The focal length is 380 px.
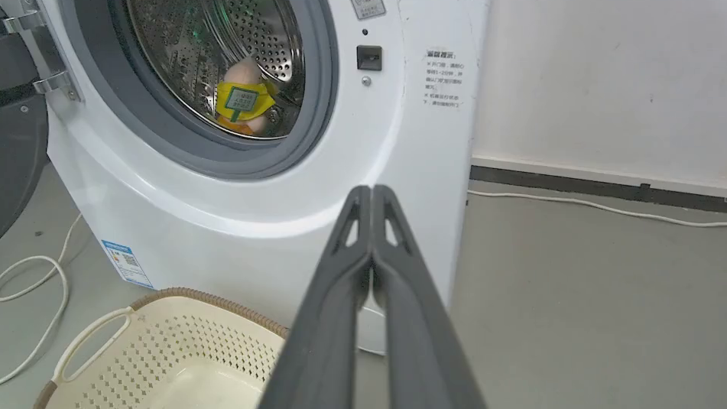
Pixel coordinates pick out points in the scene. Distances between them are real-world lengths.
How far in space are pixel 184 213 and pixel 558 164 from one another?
79.8cm

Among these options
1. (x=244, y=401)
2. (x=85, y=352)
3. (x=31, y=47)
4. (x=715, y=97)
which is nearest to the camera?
(x=31, y=47)

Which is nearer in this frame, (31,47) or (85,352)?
(31,47)

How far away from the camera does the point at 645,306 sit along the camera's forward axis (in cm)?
66.7

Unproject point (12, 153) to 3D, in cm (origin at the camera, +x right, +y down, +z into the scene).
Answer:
(-43.5, -6.2, 44.1)

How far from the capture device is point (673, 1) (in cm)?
61.5

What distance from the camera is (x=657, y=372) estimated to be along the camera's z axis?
579 millimetres

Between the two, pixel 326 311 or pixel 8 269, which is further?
pixel 8 269

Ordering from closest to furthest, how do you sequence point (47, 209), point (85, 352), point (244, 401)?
point (244, 401) < point (85, 352) < point (47, 209)

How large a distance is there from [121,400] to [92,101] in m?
0.423

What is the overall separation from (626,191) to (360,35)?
81.4 centimetres

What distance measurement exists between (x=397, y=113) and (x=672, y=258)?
734mm

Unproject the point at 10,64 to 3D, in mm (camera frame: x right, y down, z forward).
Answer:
(-408, -160, 401)

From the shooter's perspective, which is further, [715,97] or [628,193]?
[628,193]

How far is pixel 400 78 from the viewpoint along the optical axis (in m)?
0.322

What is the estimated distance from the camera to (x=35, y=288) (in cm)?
76.8

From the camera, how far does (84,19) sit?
40.7cm

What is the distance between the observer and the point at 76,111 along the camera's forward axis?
49.3 cm

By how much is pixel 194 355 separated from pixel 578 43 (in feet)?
2.937

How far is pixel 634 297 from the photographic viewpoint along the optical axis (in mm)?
682

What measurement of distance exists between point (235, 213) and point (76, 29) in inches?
11.40

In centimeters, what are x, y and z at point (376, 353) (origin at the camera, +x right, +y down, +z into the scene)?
(1.9, 23.4, 60.8)

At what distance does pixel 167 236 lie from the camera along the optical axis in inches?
22.77
